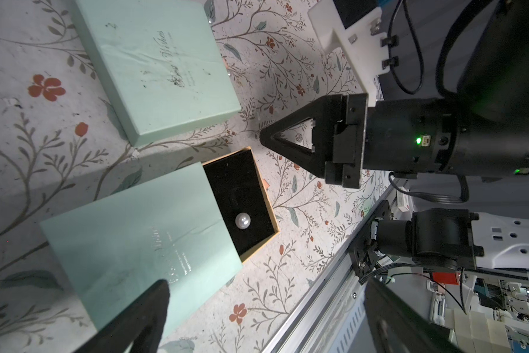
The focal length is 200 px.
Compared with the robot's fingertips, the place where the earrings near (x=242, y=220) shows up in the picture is higher.
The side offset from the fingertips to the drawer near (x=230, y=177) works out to 3.0 cm left.
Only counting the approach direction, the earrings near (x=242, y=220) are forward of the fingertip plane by 7.7 cm.
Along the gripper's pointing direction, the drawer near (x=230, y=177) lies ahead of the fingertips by 9.5 cm.
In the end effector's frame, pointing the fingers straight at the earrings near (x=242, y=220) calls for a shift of 2.0 cm left and 2.3 cm down.
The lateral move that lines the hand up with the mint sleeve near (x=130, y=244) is 8.3 cm left.
